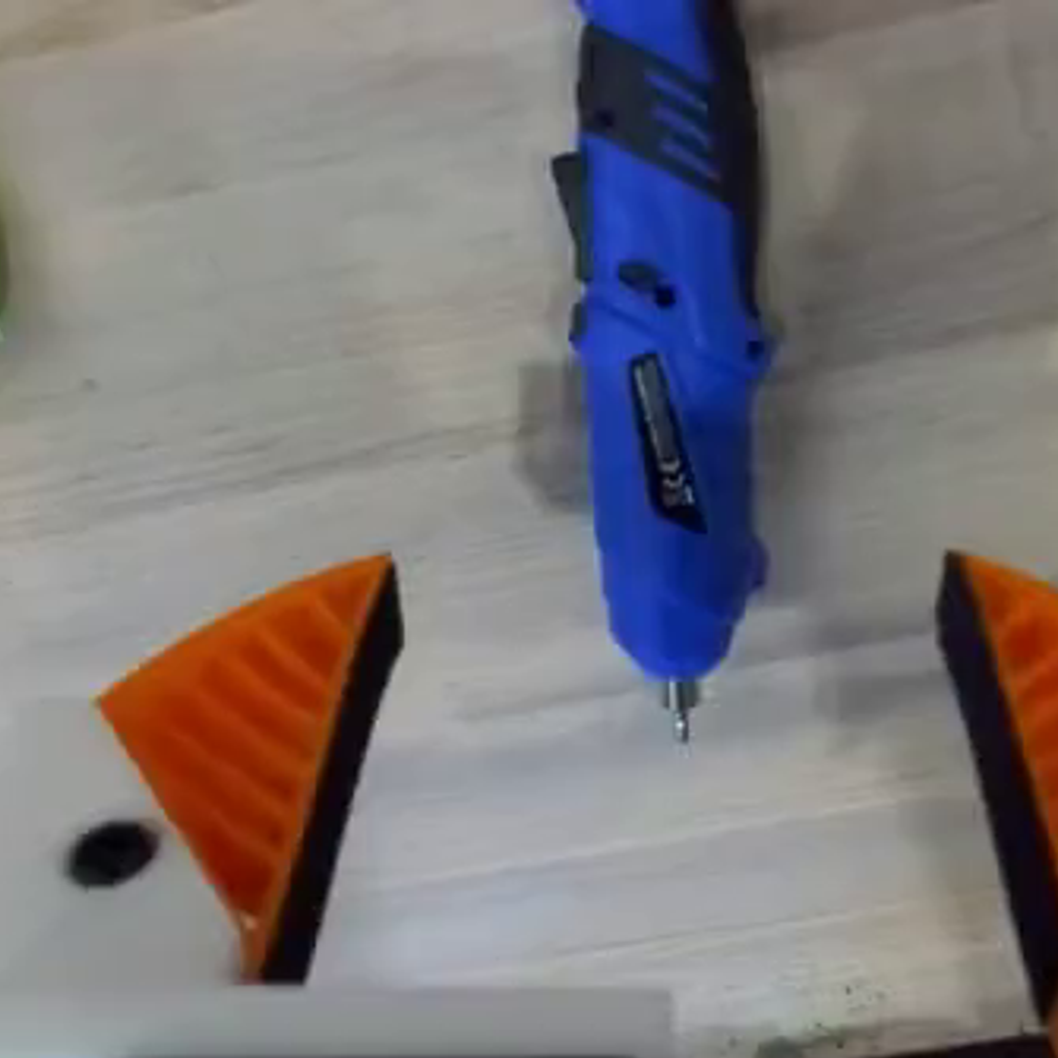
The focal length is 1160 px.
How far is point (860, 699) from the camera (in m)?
0.377
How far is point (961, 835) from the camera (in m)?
0.388
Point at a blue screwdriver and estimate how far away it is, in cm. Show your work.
Location: (661, 172)
Edges: (585, 373), (767, 363)
Apparent size = sqrt((767 - 585)**2 + (373 - 363)**2) = 182 px
Real size ~ 5.0 cm
Depth = focal length * real size / apparent size = 1160 * 5.0 / 182 = 31.9 cm
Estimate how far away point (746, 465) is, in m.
0.325
